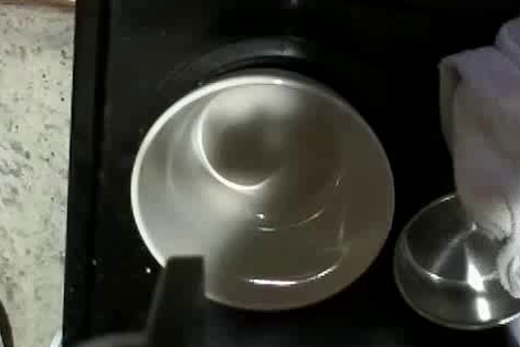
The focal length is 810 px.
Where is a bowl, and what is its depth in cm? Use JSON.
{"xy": [260, 176], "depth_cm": 55.3}
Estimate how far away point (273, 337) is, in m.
0.52
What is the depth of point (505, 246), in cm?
47.9
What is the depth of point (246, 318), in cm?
53.1
